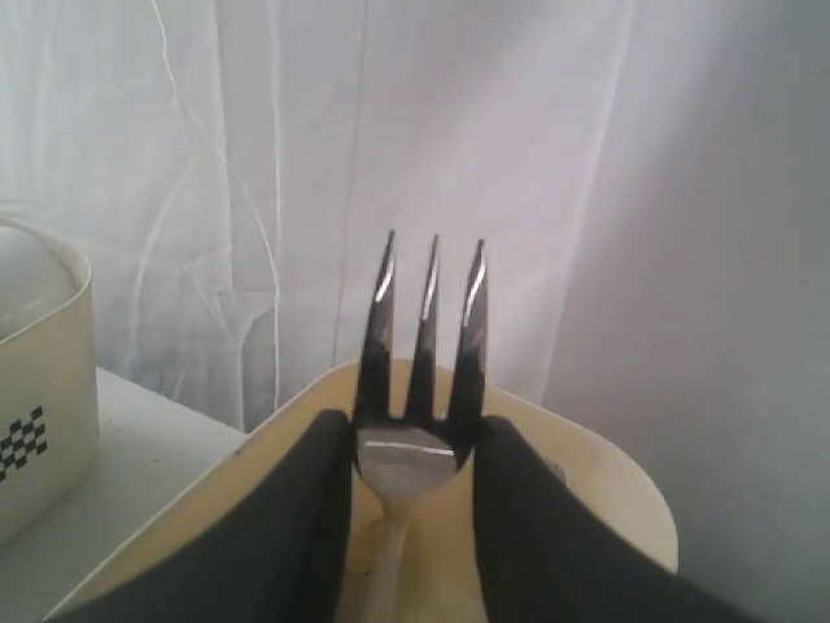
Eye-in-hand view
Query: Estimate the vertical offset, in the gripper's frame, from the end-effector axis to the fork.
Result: up by 0.5 cm
